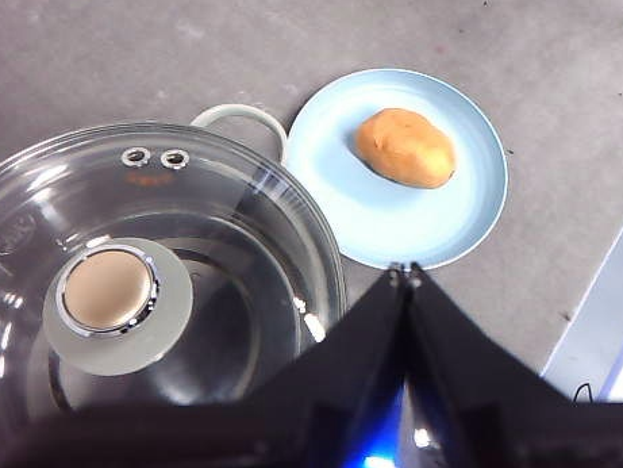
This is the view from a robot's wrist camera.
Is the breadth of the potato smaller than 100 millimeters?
Yep
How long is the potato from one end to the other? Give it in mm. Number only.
90
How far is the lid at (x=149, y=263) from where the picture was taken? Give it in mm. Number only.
305
